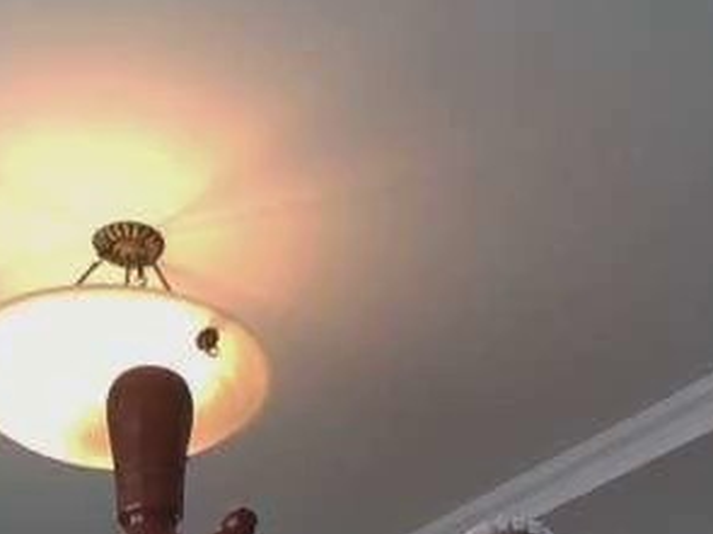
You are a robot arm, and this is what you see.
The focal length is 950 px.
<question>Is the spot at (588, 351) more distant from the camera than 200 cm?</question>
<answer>Yes.</answer>
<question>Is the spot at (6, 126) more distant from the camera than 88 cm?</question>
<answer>Yes.</answer>
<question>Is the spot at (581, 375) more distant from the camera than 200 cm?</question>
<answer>Yes.</answer>
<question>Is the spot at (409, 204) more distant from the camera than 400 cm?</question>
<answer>No.</answer>
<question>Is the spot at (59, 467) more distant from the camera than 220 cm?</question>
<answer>Yes.</answer>
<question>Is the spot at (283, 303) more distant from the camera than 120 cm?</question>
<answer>Yes.</answer>
